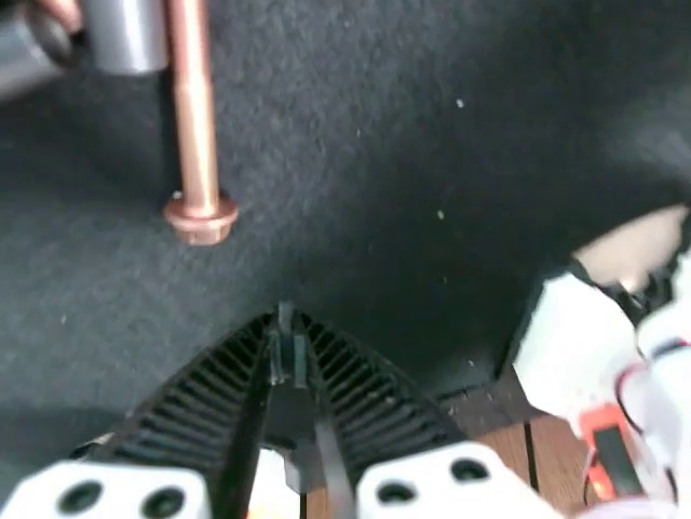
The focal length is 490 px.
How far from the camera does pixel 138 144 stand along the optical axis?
150 millimetres

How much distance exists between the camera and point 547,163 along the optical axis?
0.564 feet

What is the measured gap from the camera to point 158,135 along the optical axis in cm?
14.9

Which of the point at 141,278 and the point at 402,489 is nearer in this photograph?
the point at 402,489

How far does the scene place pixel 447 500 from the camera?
0.232 ft

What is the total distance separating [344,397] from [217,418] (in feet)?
0.080

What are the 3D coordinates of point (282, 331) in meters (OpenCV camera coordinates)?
(-0.014, 0.021, 0.125)

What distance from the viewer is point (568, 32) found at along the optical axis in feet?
0.470

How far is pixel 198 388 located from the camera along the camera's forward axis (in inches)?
3.83

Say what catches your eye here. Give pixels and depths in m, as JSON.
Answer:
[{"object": "bolt", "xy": [195, 120], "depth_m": 0.139}]

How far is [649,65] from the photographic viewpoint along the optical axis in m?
0.155

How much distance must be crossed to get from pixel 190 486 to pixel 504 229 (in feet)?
0.496

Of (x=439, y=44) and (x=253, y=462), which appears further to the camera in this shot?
(x=439, y=44)

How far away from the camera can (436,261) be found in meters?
0.194

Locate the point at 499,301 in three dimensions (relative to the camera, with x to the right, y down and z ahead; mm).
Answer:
(72, 22, 215)

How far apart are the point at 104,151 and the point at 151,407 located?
0.310 feet

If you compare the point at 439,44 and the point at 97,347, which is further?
the point at 97,347

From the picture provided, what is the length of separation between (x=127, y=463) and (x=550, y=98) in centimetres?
15.1
